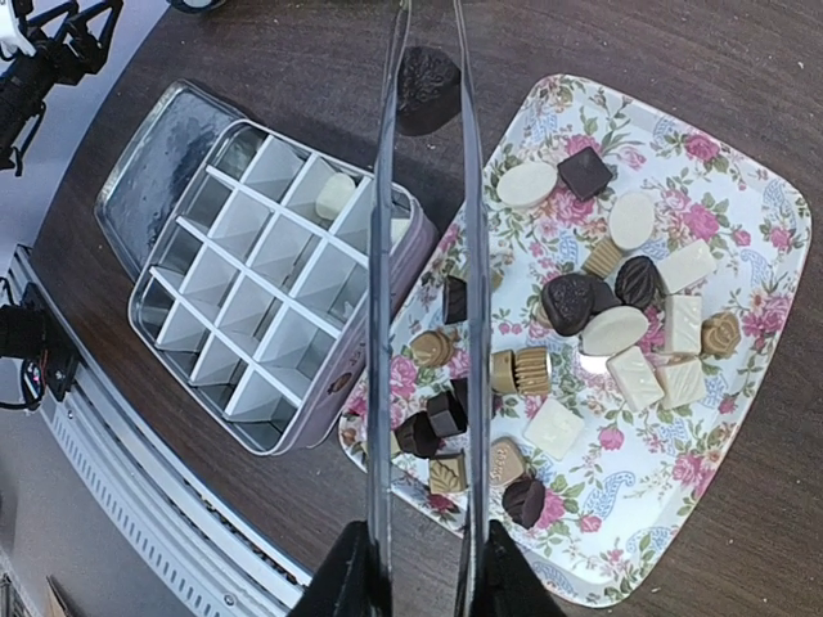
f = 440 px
### Determine whether the divided box seen at x=259, y=275 lies to the left or right of the gripper fingers in image coordinates.
1: right
2: left
2

### Pretend the robot grabs the pink floral tray seen at x=759, y=232 and brings it to the divided box seen at x=259, y=275. Does the gripper carry it left or right in the frame?
1: right
2: left
2

### Is the gripper's fingertip position past the pink floral tray seen at x=759, y=232 after moving 100 millimetres forward?
1: Yes
2: No
2

